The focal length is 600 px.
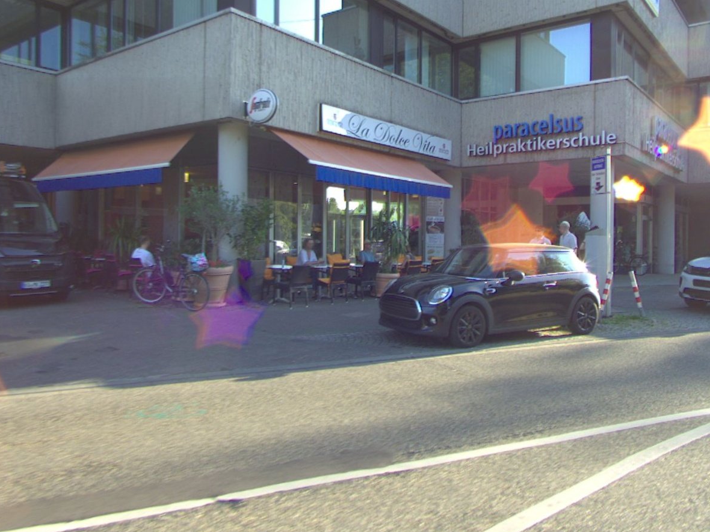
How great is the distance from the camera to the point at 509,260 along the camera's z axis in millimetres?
10221

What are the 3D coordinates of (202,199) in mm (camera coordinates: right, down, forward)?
(-2991, -1254, 11497)

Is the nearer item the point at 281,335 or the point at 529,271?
the point at 281,335

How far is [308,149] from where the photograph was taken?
1200 centimetres

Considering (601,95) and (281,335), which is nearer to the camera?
(281,335)

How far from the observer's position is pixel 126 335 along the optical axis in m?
8.54

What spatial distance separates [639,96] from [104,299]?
1460cm

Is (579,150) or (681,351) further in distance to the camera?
(579,150)

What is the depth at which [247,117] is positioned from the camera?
11492mm

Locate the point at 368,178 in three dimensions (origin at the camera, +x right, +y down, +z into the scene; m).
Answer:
(0.29, -1.86, 13.05)

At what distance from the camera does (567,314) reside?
972 cm

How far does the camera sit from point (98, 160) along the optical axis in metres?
13.5

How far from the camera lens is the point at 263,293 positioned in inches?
492

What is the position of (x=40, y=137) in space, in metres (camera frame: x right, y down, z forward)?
(-8.17, -3.20, 14.98)

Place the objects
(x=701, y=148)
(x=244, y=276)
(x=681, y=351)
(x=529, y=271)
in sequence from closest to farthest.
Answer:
(x=681, y=351)
(x=529, y=271)
(x=244, y=276)
(x=701, y=148)

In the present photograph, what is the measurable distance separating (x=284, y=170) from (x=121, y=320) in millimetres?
5815

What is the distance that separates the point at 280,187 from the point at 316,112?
4.62 meters

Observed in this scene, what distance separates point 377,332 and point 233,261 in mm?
3883

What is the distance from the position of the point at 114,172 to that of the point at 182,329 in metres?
5.17

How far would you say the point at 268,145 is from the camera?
538 inches

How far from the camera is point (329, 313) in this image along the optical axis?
11081 millimetres

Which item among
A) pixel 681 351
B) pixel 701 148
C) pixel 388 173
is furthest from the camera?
pixel 701 148

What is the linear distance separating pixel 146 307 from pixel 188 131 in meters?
3.69
